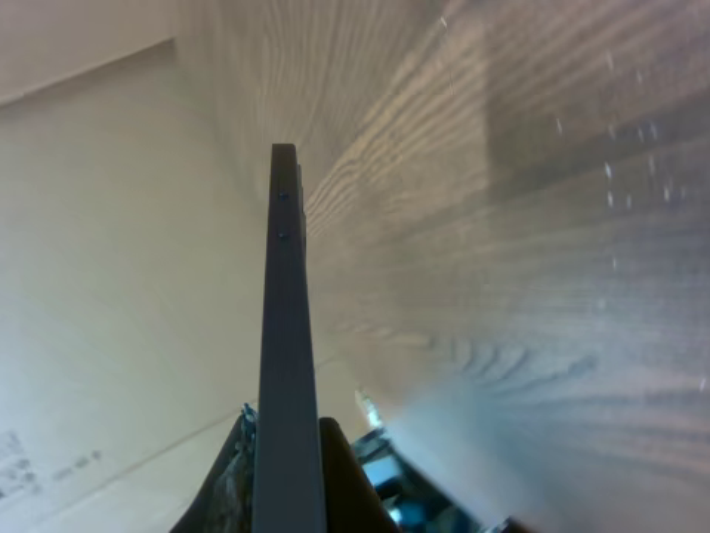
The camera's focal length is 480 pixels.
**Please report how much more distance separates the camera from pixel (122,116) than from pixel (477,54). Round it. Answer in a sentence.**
My estimate is 61 centimeters.

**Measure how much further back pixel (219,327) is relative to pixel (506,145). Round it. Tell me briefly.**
Close to 62 centimeters.

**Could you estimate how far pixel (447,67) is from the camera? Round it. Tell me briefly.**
About 22 centimeters.

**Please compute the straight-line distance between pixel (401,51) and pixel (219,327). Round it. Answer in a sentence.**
That's roughly 68 centimeters.

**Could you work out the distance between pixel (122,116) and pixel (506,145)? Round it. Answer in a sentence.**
They're about 79 centimeters apart.

